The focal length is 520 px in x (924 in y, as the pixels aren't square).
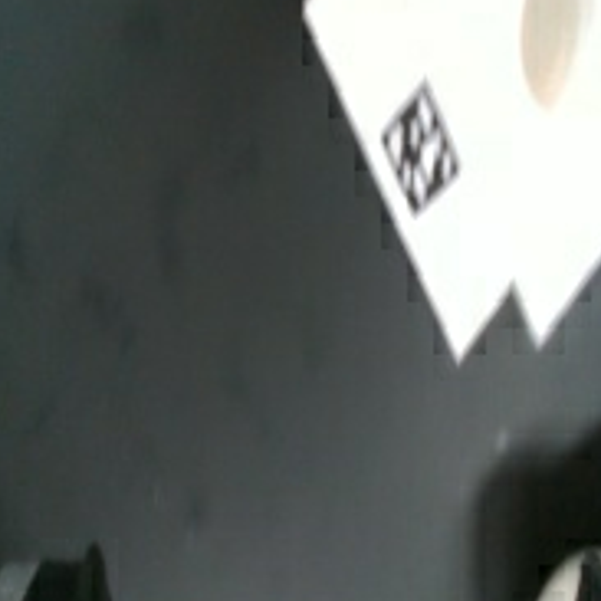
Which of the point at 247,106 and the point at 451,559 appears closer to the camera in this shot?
the point at 247,106

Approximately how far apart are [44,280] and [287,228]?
0.089 m

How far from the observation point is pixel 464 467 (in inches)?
8.02

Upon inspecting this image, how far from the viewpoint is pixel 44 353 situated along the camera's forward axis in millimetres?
194

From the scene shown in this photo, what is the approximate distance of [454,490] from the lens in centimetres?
20.5

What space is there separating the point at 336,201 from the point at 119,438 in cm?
9.7

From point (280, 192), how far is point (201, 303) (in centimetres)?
3.7

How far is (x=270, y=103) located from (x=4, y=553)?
0.144 meters

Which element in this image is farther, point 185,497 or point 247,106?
point 185,497

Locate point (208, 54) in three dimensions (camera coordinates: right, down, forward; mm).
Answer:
(-32, -48, 180)

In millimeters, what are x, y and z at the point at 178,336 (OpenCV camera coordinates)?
(-45, 8, 194)

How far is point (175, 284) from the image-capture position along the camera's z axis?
19.1 cm

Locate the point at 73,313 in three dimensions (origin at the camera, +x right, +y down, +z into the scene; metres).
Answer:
(-0.083, 0.003, 0.192)

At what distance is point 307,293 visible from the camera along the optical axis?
0.632ft

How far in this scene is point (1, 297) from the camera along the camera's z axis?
0.191 meters

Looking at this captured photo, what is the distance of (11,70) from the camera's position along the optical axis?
0.179m

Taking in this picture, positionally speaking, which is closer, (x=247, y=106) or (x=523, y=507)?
(x=247, y=106)

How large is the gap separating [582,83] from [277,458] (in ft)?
0.412

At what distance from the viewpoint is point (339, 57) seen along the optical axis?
0.571 feet

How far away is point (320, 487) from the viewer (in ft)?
0.669

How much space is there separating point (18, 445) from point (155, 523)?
54 millimetres
